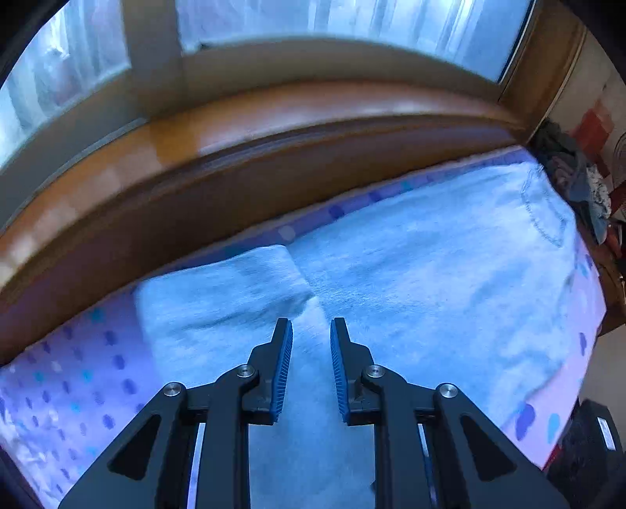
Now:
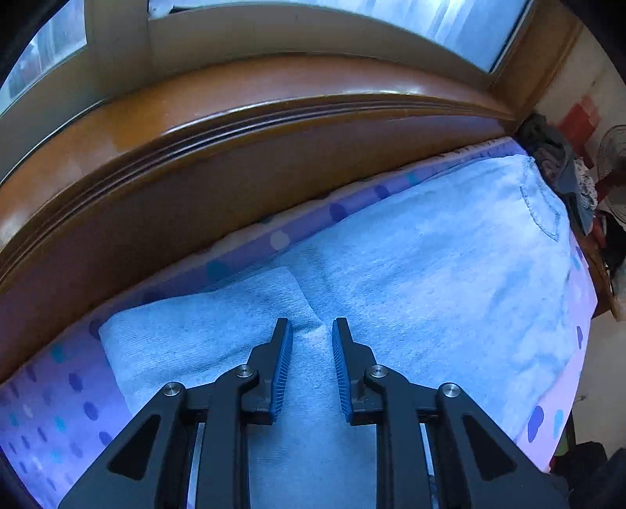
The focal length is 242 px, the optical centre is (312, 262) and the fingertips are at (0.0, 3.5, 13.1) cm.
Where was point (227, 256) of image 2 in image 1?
[242, 242]
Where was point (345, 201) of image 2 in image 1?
[344, 204]
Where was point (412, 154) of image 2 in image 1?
[413, 164]
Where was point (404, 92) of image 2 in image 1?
[406, 110]
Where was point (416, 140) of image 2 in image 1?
[416, 151]
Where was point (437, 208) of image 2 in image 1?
[430, 211]
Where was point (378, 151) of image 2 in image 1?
[379, 162]
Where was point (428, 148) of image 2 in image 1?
[429, 158]
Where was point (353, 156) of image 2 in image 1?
[355, 166]
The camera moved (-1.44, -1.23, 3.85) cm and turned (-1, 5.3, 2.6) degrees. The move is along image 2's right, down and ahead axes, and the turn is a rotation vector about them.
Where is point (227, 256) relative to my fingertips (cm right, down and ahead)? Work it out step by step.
Same point in image 1: (242, 242)
Lens distortion: small
With the camera's turn undone = (242, 242) rotated by (1, -5.3, -2.6) degrees = (216, 241)
Parallax in y = 241 - 256 = -15 px
Pixels from centre = 241 - 262 = -21 px
Depth = (focal length * move down - pixels from centre * move ahead) / parallax = (242 * (-1.23) - (-21) * 3.85) / (-15) = (-297.66 - (-80.85)) / (-15) = -216.81 / (-15) = 14.5 cm
Right of the camera: about -5.3 cm
Down from the camera: about -0.4 cm
From the fingertips = (right, down, depth) - fingertips = (-5.3, -0.4, 14.5) - (0.0, 3.5, 13.1) = (-5.3, -3.9, 1.4) cm
Would the fingertips close on that exact spot? no
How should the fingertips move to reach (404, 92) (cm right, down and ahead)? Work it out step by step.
Same point in image 1: (406, 110)
Lens distortion: too large to triangulate
Depth: about 15.1 cm
Right of the camera: about 7.6 cm
Down from the camera: about -14.0 cm
From the fingertips = (right, down, depth) - fingertips = (7.6, -14.0, 15.1) - (0.0, 3.5, 13.1) = (7.6, -17.5, 2.0) cm
Would the fingertips close on that exact spot? no
